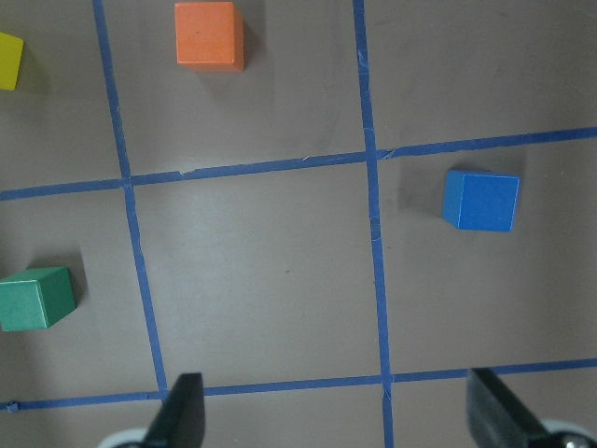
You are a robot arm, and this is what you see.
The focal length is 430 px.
The arm's lateral step to align the jaws with the blue block at [479, 200] is 0.143 m right.
Looking through the wrist camera, the vertical separation between the gripper's forward line and the blue block at [479, 200] is 0.054 m up.
The blue block at [479, 200] has a depth from the camera of 0.375 m.
